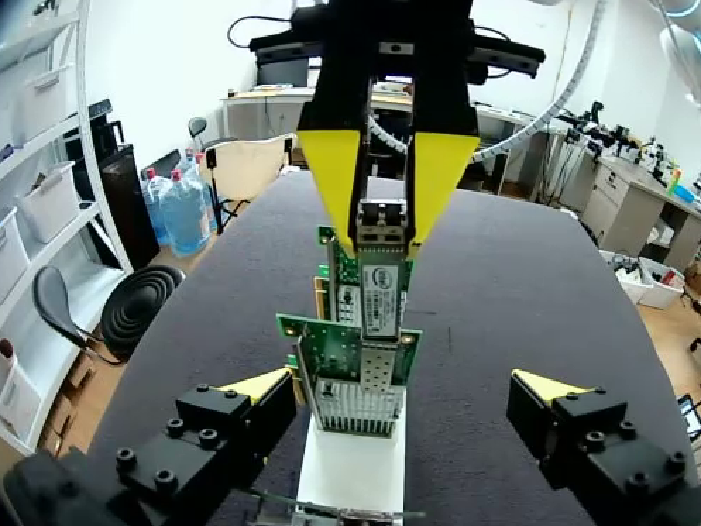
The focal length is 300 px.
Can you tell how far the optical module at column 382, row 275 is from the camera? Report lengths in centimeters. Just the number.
11.0
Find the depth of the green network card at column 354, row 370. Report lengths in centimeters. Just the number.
14.8
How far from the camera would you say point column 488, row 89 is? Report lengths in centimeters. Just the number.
221.6
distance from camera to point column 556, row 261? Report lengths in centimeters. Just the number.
40.9
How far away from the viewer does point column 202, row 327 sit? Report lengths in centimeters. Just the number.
30.3
